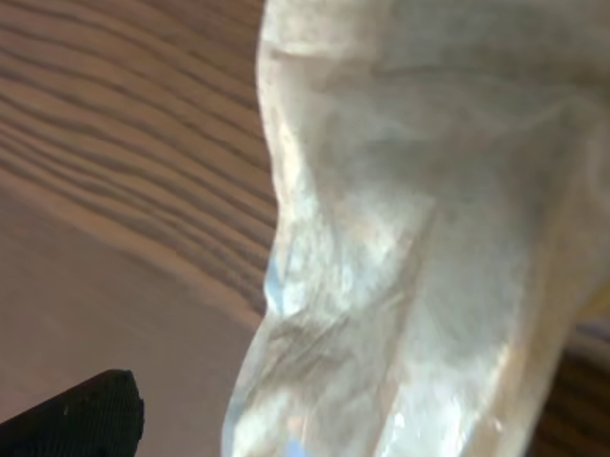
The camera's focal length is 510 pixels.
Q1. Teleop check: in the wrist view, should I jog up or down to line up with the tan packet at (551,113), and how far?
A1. 1.4 in up

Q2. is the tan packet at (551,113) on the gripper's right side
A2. yes

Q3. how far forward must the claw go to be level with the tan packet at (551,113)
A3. approx. 3.1 in

